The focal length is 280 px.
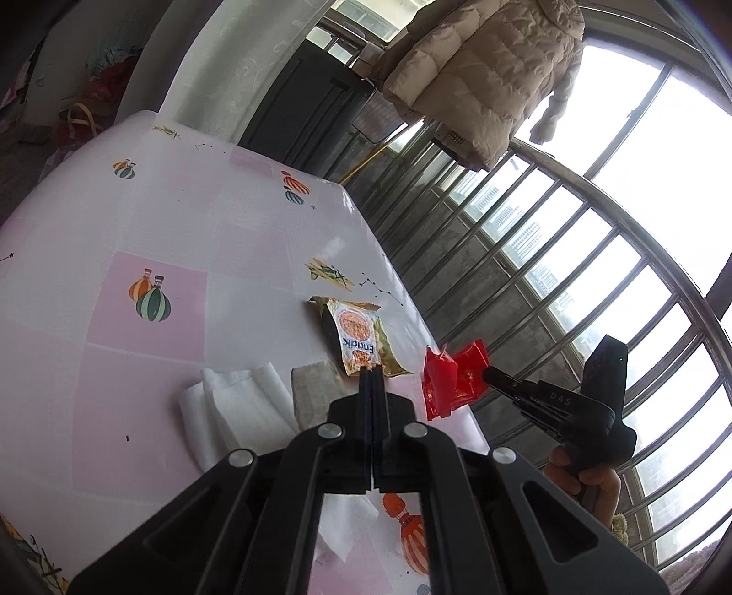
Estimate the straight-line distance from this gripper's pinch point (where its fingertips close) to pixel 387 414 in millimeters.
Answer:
43

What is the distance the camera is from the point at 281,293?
273 mm

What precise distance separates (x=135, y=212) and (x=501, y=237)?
1.045m

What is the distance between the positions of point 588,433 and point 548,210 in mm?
899

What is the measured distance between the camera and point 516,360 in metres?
0.892

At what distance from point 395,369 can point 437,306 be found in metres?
0.863

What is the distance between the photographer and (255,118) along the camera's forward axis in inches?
27.85

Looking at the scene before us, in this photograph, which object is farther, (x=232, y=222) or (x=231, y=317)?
(x=232, y=222)

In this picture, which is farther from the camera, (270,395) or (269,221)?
(269,221)

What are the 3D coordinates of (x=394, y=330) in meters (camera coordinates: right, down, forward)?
(0.036, 0.028, 0.352)

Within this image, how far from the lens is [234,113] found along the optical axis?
0.611 meters

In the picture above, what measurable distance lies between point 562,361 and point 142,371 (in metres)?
1.015

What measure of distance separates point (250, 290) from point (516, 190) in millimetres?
1050

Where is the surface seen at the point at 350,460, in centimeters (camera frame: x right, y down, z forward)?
(-0.4, 4.2, 7.0)

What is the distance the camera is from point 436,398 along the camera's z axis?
234mm

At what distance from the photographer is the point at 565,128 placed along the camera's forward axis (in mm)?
860

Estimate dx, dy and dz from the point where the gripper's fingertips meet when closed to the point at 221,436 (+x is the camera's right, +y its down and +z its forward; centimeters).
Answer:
(-9.0, 4.5, 1.5)

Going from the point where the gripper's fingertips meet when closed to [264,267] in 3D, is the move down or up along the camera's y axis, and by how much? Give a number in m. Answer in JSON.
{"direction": "up", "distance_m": 0.078}

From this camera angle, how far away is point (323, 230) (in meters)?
0.428

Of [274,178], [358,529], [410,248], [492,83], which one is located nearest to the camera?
[358,529]

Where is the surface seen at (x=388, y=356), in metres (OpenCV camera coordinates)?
(0.024, 0.052, 0.298)

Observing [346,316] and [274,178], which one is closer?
[346,316]

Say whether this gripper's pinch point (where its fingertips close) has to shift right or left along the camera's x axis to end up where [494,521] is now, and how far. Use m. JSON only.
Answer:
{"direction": "right", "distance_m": 0.032}

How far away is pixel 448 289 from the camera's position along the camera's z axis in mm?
1127

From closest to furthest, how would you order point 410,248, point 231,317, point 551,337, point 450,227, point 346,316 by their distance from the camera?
point 231,317 < point 346,316 < point 551,337 < point 450,227 < point 410,248

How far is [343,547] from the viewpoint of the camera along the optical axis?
0.135 m

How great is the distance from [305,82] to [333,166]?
771 mm
